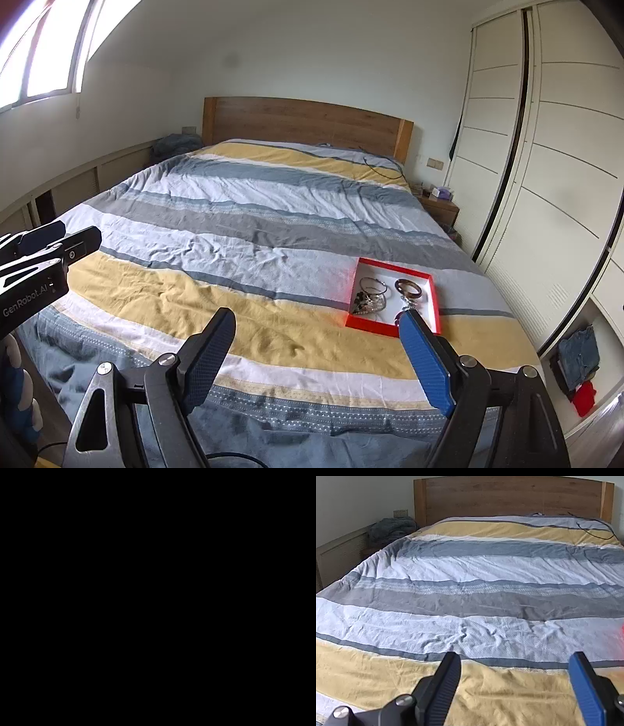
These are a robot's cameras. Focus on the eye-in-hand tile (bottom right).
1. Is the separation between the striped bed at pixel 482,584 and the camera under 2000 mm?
Yep.
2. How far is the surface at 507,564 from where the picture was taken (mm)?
1055
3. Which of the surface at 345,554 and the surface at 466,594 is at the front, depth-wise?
surface at 466,594
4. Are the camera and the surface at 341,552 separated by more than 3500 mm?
Nope.
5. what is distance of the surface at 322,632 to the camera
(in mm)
609
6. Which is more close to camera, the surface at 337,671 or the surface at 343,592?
surface at 337,671
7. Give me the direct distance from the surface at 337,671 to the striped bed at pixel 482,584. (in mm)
593
